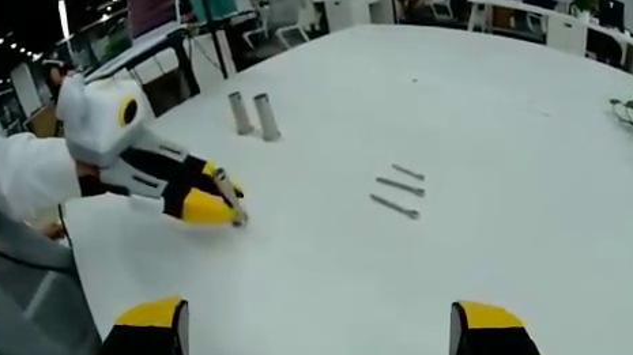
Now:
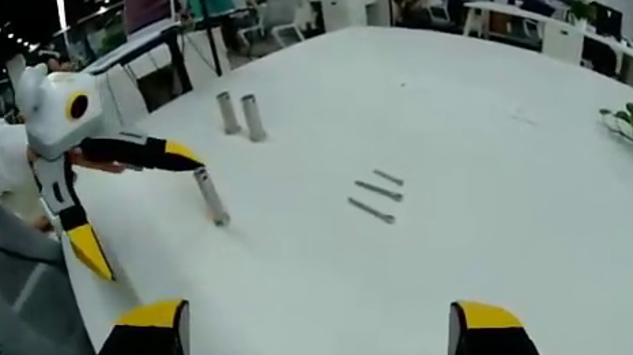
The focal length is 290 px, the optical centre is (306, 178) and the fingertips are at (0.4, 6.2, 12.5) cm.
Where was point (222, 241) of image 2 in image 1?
[239, 241]
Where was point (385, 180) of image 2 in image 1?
[405, 175]
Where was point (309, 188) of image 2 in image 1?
[328, 186]
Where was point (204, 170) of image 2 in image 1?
[222, 171]
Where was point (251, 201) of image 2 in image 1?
[269, 201]
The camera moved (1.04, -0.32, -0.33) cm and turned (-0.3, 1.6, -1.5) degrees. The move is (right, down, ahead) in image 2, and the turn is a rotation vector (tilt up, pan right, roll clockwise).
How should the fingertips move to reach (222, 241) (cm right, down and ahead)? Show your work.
In image 1: (239, 241)
Lens distortion: small
With the camera's turn undone = (239, 241) rotated by (0.3, -1.6, 1.5) degrees = (229, 238)
Parallax in x = 229 − 222 = 7 px, too small to triangulate
Estimated depth ≈ 26.4 cm
Right of the camera ≈ -8.1 cm
Down from the camera ≈ 6.0 cm
Offset = (right, down, depth) − fingertips = (-8.1, 6.0, 26.4) − (0.4, 6.2, 12.5) = (-8.5, -0.2, 13.9) cm
Between the fingers? no
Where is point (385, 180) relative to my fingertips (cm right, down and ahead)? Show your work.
In image 1: (405, 175)
Lens distortion: small
With the camera's turn undone = (405, 175) rotated by (0.3, -1.6, 1.5) degrees = (396, 176)
Parallax in x = 396 − 385 = 11 px
Pixels from centre = 396 − 306 = 90 px
Depth = (focal length × move right − pixels from centre × move ahead) / parallax = (290 × 1.04 − 90 × (-0.33)) / 11 = (301.6 − (-29.7)) / 11 = 331.3 / 11 = 30.1 cm
Right of the camera ≈ 8.4 cm
Down from the camera ≈ 0.2 cm
Offset = (right, down, depth) − fingertips = (8.4, 0.2, 30.1) − (0.4, 6.2, 12.5) = (8.0, -6.0, 17.6) cm
Between the fingers? no
